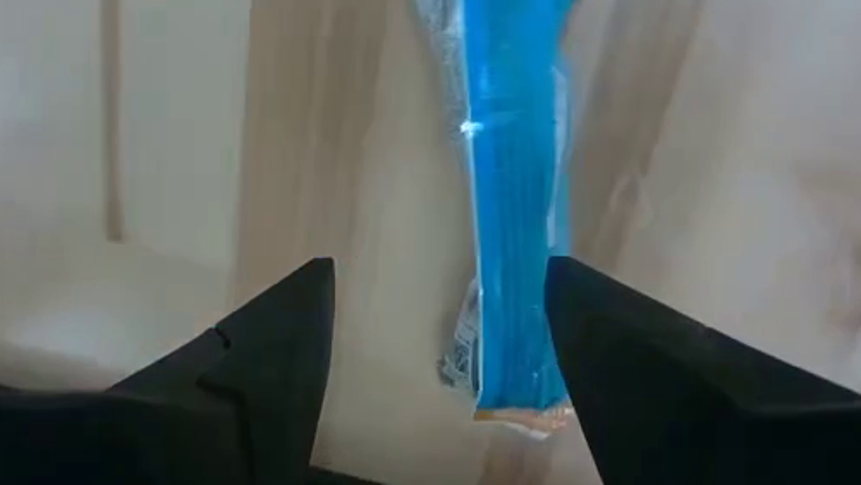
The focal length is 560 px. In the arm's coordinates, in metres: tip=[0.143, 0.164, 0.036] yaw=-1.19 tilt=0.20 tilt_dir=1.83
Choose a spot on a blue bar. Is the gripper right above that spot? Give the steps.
Blue bar: pixel (514, 153)
Spot straight below the gripper: (460, 195)
Gap right in the picture ≈ 0.013 m
Gap up in the picture ≈ 0.019 m
Picture right, in the arm's axes = (cos(yaw), sin(yaw)) = (cos(-1.19), sin(-1.19)) = (0.372, -0.928)
Picture up, in the arm's axes = (-sin(yaw), cos(yaw)) = (0.928, 0.372)
Move = gap right × picture right + gap up × picture up = 0.013 × (0.372, -0.928) + 0.019 × (0.928, 0.372) = (0.022, -0.005) m
Goal = tip + move = (0.143, 0.164) + (0.022, -0.005) = (0.165, 0.159) m
Length of the move = √(0.022² + (-0.005)²) = 0.023 m
Lined up (within 0.02 m)? 0.023 ≥ 0.02, so no
